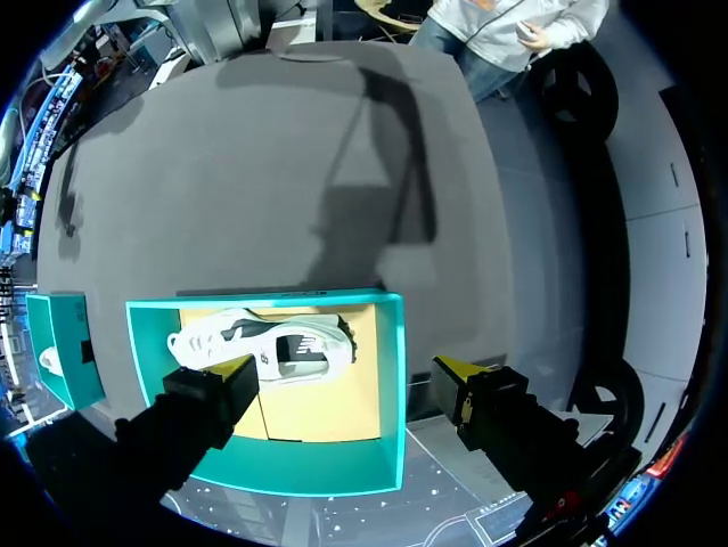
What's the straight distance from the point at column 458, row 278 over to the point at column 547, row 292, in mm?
About 1436 mm
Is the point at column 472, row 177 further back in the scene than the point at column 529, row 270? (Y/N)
N
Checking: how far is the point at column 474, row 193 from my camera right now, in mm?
About 418 mm
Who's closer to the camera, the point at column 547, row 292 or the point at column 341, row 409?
The point at column 341, row 409
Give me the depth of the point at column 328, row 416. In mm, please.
About 369 mm
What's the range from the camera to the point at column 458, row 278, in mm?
About 407 mm
